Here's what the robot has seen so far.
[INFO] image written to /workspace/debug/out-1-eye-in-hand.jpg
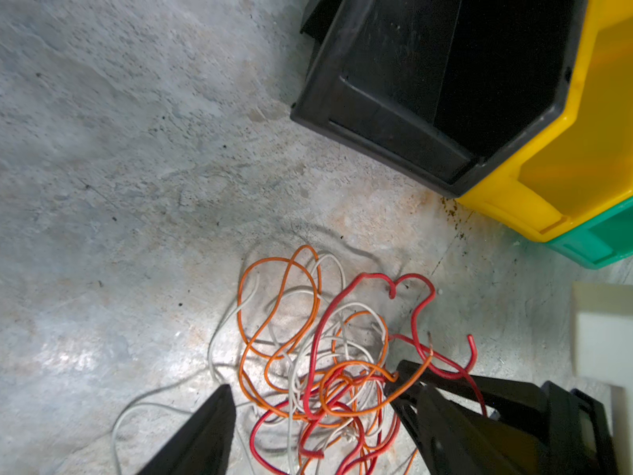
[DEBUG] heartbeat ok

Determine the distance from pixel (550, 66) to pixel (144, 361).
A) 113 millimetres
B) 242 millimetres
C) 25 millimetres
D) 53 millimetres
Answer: B)
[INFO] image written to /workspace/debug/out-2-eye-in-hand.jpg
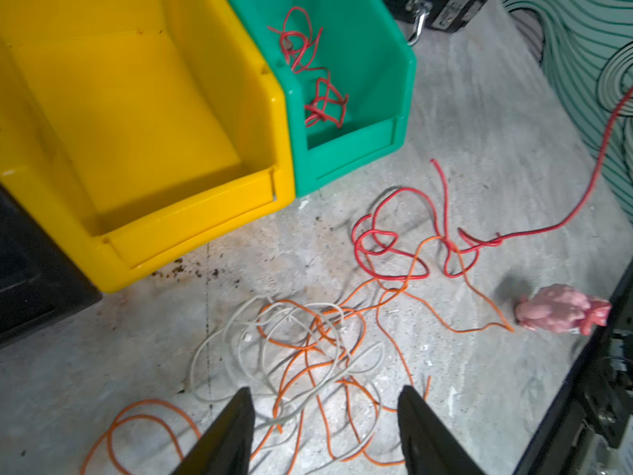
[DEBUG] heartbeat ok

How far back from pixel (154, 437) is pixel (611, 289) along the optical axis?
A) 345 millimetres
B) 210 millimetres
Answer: B)
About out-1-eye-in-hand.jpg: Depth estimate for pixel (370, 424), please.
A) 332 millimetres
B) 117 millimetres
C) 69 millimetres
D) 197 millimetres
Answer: D)
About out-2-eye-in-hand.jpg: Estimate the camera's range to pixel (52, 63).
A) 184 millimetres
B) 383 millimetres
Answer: A)
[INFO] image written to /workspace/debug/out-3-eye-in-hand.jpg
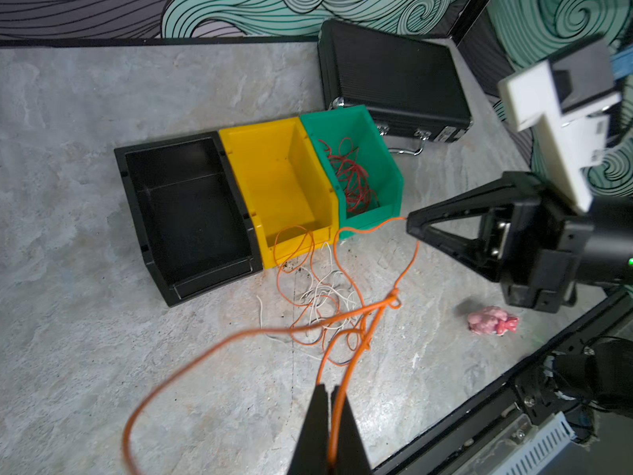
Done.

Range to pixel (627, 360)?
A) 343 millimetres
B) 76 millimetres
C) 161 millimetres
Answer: A)
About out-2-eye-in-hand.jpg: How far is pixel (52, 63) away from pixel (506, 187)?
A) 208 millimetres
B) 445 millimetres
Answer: B)
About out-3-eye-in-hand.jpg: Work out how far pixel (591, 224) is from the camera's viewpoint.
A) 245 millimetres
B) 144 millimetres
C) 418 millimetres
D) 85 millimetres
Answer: B)
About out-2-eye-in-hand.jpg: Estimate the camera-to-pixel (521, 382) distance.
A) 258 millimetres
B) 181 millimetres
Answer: A)
